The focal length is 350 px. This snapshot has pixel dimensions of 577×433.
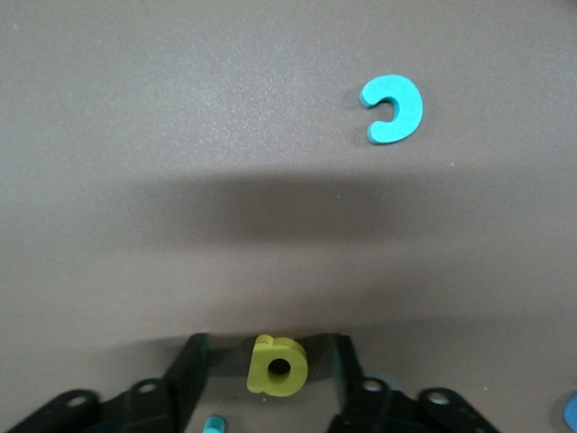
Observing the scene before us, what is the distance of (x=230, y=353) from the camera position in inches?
6.11

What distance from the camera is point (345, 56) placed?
13.5cm

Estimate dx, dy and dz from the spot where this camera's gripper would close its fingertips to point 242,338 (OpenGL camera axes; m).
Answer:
(-0.011, 0.010, 0.010)

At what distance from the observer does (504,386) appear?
0.160m

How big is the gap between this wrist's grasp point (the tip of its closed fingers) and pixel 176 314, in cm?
4.7

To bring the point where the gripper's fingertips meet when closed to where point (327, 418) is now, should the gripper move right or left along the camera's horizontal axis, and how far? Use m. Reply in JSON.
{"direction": "right", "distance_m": 0.027}

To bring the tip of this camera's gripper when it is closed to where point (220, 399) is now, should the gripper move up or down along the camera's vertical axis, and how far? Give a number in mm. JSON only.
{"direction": "down", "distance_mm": 20}

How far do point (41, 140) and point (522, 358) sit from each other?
0.745ft

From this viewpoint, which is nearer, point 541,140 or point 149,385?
point 149,385

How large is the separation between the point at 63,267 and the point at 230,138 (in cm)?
9.0

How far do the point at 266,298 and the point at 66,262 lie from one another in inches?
3.40

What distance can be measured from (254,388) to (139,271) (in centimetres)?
7.1

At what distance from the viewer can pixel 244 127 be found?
0.139 metres

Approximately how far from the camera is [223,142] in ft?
0.458

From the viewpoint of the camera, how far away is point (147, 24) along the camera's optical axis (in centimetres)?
13.2

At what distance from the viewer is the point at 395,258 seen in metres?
0.149

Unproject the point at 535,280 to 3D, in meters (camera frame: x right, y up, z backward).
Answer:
(0.107, -0.027, -0.152)

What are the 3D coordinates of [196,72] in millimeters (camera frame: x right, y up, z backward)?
(-37, 57, -135)

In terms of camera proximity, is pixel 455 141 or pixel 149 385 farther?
pixel 455 141

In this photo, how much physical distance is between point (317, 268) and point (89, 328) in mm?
104

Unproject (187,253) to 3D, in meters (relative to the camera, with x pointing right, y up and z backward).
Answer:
(-0.044, -0.014, -0.147)

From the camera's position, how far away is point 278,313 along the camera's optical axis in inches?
6.00

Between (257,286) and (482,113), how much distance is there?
11.6 centimetres

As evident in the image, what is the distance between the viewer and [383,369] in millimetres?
158

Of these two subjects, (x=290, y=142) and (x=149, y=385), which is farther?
(x=290, y=142)
